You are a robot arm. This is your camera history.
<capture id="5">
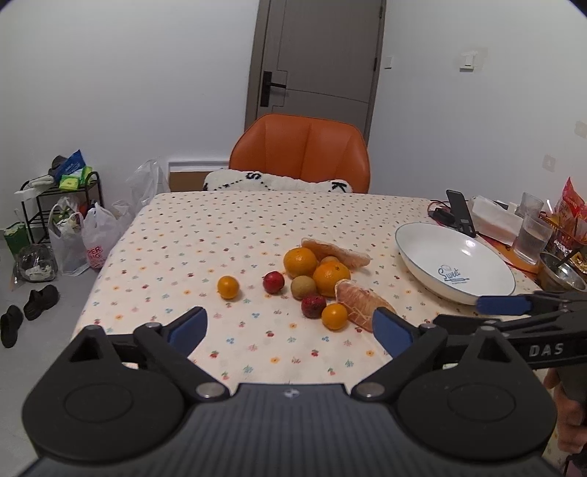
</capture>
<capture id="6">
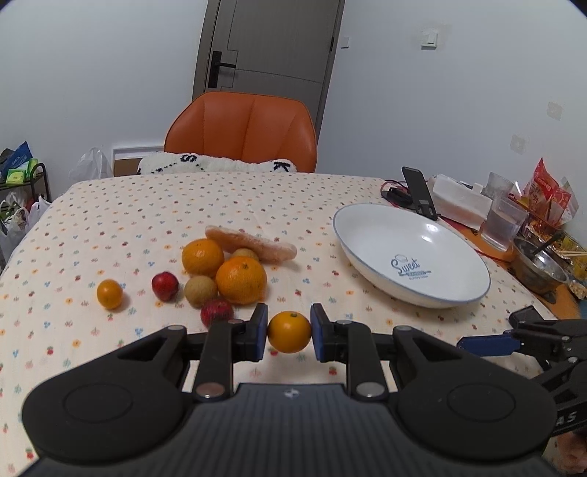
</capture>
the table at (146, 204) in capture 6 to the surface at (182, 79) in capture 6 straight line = 140.1 cm
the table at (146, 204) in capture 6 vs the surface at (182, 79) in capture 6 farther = The surface at (182, 79) in capture 6
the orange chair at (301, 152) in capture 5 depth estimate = 92.9 cm
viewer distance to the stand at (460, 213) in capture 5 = 53.3 cm
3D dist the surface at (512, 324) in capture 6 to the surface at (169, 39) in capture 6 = 184.6 cm
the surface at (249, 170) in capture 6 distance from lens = 76.2 cm
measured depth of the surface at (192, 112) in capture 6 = 75.6 cm
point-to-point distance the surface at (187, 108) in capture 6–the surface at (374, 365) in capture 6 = 90.9 cm
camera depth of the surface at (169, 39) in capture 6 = 112.7 cm
